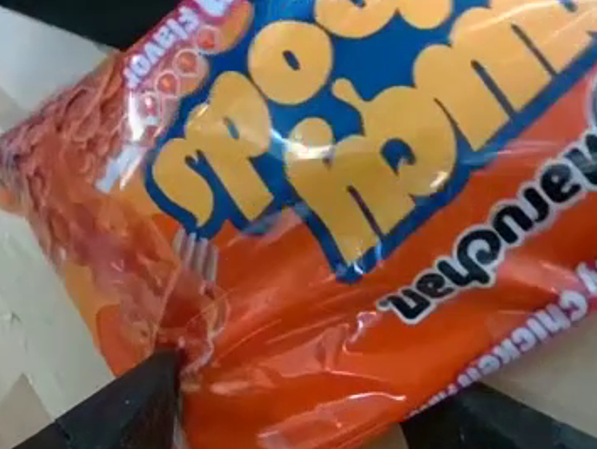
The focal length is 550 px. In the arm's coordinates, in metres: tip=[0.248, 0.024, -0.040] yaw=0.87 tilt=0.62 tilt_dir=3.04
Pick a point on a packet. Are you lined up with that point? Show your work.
Packet: at (346, 189)
Where the gripper would land, going straight down: (302, 387)
Gap right in the picture ~ 0.015 m
Gap up in the picture ~ 0.031 m
Picture right, in the arm's axes = (cos(yaw), sin(yaw)) = (cos(0.87), sin(0.87)) = (0.645, 0.764)
Picture up, in the arm's axes = (-sin(yaw), cos(yaw)) = (-0.764, 0.645)
Move = gap right * picture right + gap up * picture up = 0.015 * (0.645, 0.764) + 0.031 * (-0.764, 0.645) = (-0.014, 0.031) m
New position = tip + move = (0.248, 0.024) + (-0.014, 0.031) = (0.234, 0.055) m
Distance to move = sqrt((-0.014)**2 + 0.031**2) = 0.034 m
Lined up (within 0.02 m)? 0.034 >= 0.02, so no
